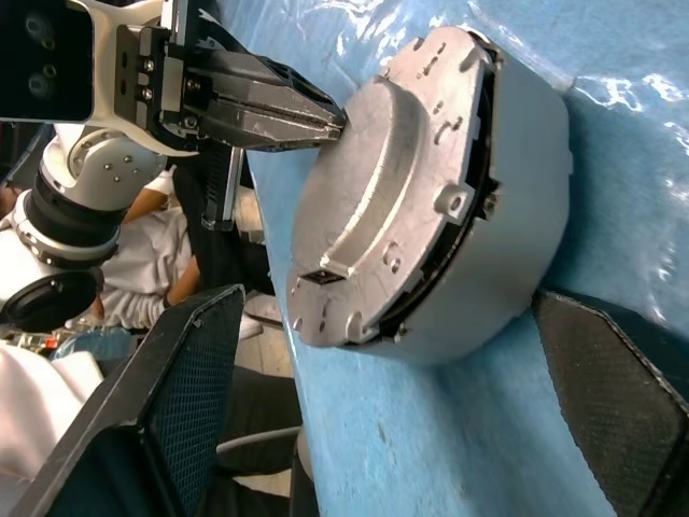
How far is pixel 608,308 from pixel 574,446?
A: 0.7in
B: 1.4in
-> B
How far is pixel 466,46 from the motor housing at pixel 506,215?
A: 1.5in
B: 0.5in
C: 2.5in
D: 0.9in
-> A
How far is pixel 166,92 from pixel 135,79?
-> 0.6in
